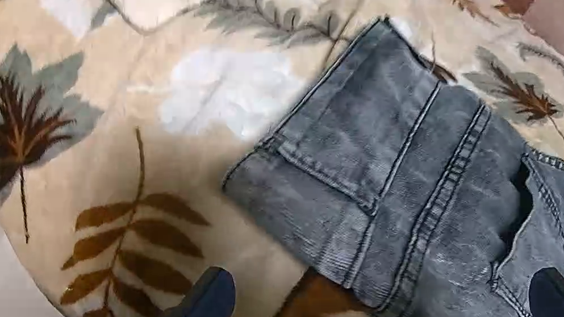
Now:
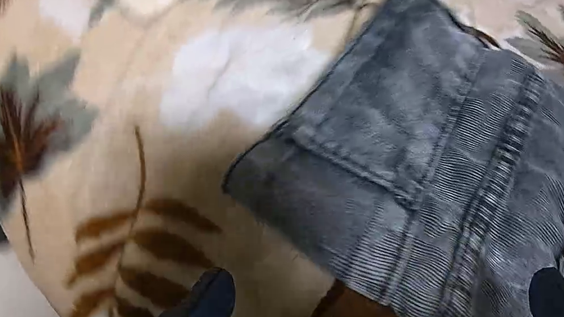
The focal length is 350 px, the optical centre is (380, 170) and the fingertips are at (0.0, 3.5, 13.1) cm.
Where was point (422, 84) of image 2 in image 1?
[385, 112]
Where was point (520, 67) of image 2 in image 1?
[470, 101]
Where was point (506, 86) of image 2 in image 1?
[456, 118]
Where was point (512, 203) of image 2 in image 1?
[453, 215]
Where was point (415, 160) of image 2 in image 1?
[375, 177]
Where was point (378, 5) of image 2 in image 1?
[351, 40]
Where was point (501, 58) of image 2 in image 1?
[453, 93]
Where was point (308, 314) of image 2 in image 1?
[282, 298]
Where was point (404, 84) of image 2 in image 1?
[369, 112]
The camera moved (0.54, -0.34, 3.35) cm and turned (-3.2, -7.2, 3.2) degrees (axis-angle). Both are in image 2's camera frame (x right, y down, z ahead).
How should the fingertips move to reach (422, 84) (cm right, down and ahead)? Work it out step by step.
In image 1: (385, 112)
Lens distortion: small
Corrected for the turn = (385, 112) rotated by (3.2, 7.2, -3.2) degrees = (426, 90)
Parallax in y = 90 - 84 = 6 px, too small to triangulate
Estimated depth: about 18.1 cm
Right of the camera: about 2.2 cm
Down from the camera: about -4.6 cm
Offset = (right, down, depth) - fingertips = (2.2, -4.6, 18.1) - (0.0, 3.5, 13.1) = (2.2, -8.1, 5.0) cm
Is that point where the fingertips would close? no
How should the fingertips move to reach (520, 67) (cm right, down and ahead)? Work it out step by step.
In image 1: (470, 101)
Lens distortion: too large to triangulate
Estimated depth: about 20.4 cm
Right of the camera: about 9.0 cm
Down from the camera: about -6.6 cm
Offset = (right, down, depth) - fingertips = (9.0, -6.6, 20.4) - (0.0, 3.5, 13.1) = (9.0, -10.1, 7.3) cm
Is that point where the fingertips would close? no
